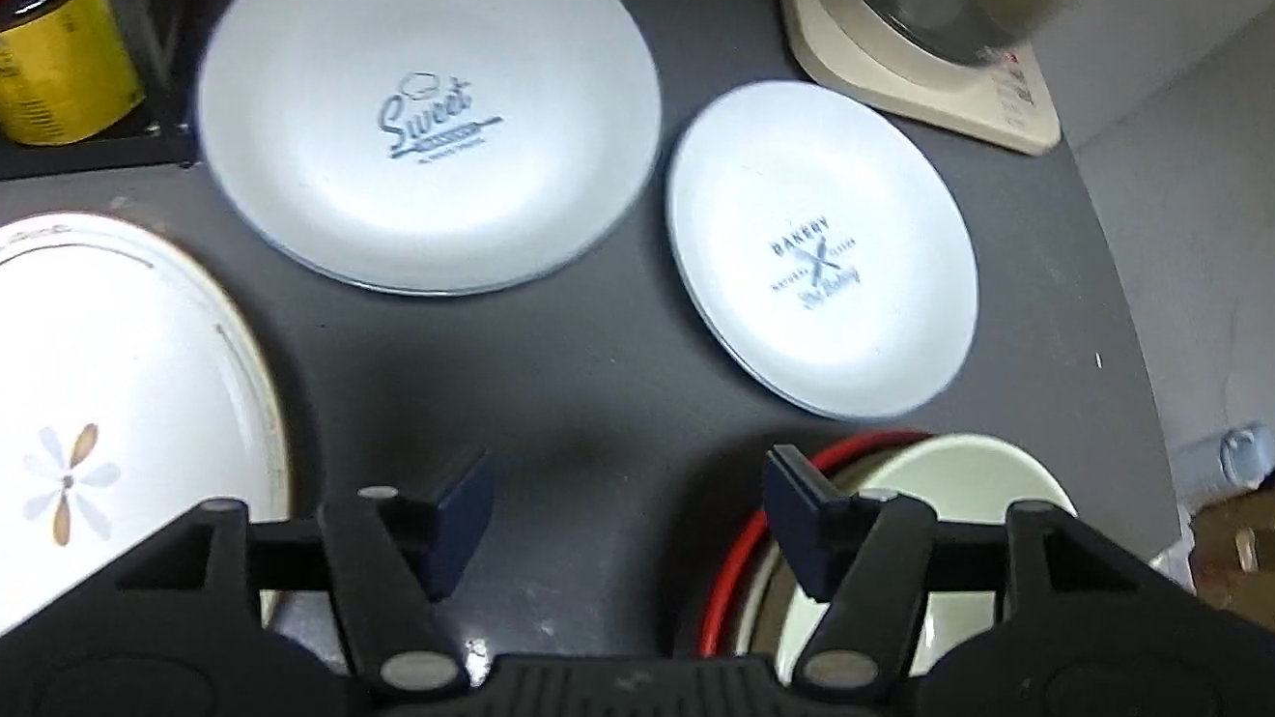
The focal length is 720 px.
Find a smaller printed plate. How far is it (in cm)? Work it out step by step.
Pixel: (819, 241)
Edges: (710, 106), (936, 394)
Span in the image = √((936 − 710)² + (394 − 106)²) = 366 px
Real span ≈ 17.7 cm
Distance from the camera = focal length × real span ÷ span in the image = 720 × 17.7 ÷ 366 = 34.8 cm
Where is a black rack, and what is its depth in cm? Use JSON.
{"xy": [154, 135], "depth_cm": 24.9}
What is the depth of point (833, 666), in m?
0.060
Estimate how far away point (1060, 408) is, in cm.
38.6
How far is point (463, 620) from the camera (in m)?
0.251
